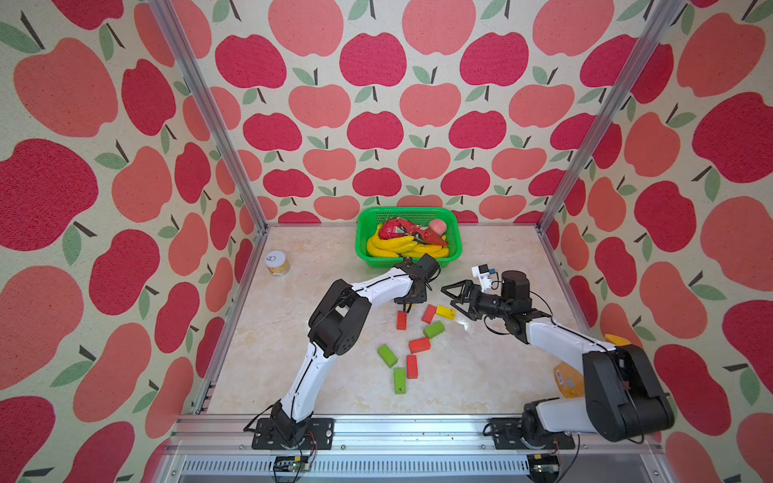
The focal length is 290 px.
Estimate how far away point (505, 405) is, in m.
0.81
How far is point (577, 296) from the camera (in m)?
1.08
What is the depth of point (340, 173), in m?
1.09
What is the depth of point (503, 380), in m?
0.84
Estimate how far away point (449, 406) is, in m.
0.80
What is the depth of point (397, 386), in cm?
81.7
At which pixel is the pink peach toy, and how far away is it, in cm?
(439, 225), 113.8 cm
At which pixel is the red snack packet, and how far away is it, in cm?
(391, 228), 110.4 cm
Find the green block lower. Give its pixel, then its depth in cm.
(399, 381), 82.6 cm
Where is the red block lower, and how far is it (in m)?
(412, 360), 0.863 m
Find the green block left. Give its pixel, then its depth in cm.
(385, 352), 87.9 cm
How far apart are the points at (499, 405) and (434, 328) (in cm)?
26.9
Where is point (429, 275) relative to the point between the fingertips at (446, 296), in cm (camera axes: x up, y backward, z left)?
6.6, 3.0, 5.5
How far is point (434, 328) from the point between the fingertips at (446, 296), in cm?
12.8
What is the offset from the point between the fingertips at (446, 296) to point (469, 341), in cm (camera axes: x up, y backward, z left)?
-14.9, -5.5, -8.1
